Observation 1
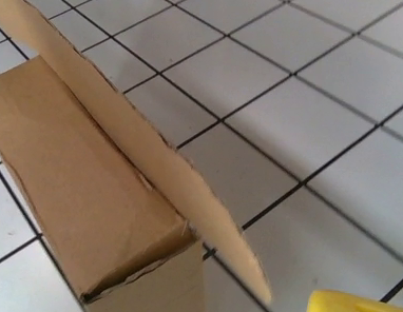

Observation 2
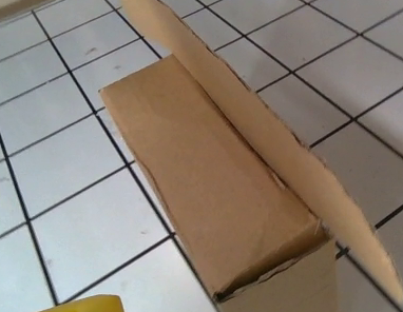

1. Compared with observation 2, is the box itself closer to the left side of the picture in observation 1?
yes
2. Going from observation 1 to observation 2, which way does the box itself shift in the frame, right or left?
right
